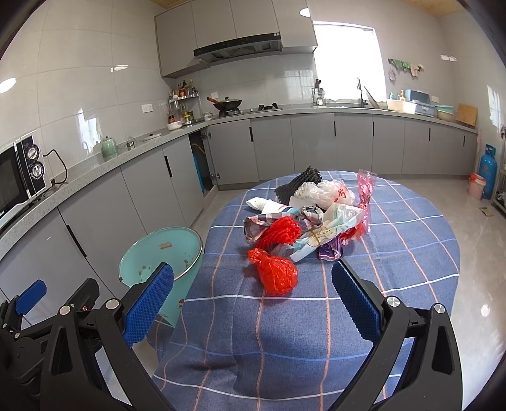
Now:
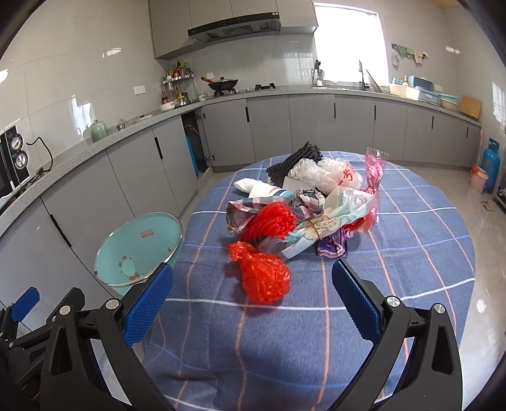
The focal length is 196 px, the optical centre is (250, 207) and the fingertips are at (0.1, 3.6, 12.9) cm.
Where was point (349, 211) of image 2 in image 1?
[342, 222]
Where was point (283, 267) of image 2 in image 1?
[292, 266]
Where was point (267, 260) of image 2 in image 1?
[279, 260]
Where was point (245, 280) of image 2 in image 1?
[263, 276]
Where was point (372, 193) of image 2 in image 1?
[363, 207]
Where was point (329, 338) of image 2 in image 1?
[330, 320]
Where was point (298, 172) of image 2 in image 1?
[302, 192]
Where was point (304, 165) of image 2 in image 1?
[306, 187]
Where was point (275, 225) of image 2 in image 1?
[285, 234]
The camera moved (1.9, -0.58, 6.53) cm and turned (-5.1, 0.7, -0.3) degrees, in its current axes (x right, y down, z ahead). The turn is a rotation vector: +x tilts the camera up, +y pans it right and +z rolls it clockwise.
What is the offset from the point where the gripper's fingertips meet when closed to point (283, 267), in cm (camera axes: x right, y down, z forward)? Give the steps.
Match in image 1: (292, 266)
Lens distortion: small
With the camera's turn undone = (292, 266) rotated by (5.1, -0.7, 0.3) degrees = (288, 248)
Disparity in y = 248 - 267 = -19 px
Pixels from centre = 248 - 207 = 41 px
Depth = (focal length * move down - pixels from centre * move ahead) / disparity = (196 * (-0.58) - 41 * 6.53) / (-19) = (-113.68 - 267.73) / (-19) = -381.41 / (-19) = 20.1 cm
Right of the camera ~ 3.6 cm
Down from the camera ~ 6.4 cm
Offset = (right, down, depth) - fingertips = (3.6, 6.4, 20.1) - (0.1, 3.6, 12.9) = (3.5, 2.8, 7.2) cm
If I closed now, would that point be between the fingertips? no
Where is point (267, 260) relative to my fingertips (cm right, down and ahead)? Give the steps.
Match in image 1: (279, 260)
Lens distortion: small
With the camera's turn undone = (279, 260) rotated by (5.1, -0.7, 0.3) degrees = (276, 242)
Disparity in y = 242 - 260 = -18 px
Pixels from centre = 242 - 207 = 35 px
Depth = (focal length * move down - pixels from centre * move ahead) / disparity = (196 * (-0.58) - 35 * 6.53) / (-18) = (-113.68 - 228.55) / (-18) = -342.23 / (-18) = 19.0 cm
Right of the camera = (x - centre x) * depth / focal length = (267 - 250) * 19.0 / 196 = 1.6 cm
Down from the camera = (y - centre y) * depth / focal length = (260 - 207) * 19.0 / 196 = 5.1 cm
Offset = (right, down, depth) - fingertips = (1.6, 5.1, 19.0) - (0.1, 3.6, 12.9) = (1.5, 1.5, 6.1) cm
If I closed now, would that point be between the fingertips? no
